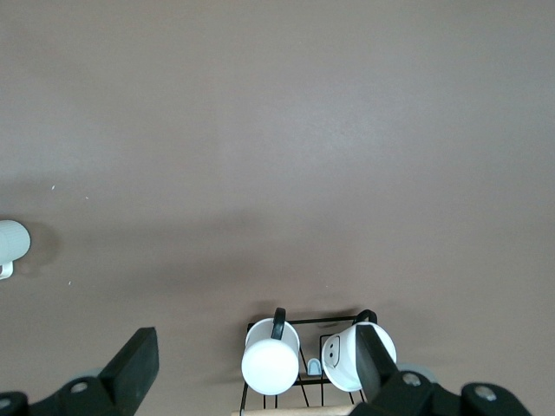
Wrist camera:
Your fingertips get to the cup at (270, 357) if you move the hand 0.1 cm to the right, 20.0 cm down and 31.6 cm forward.
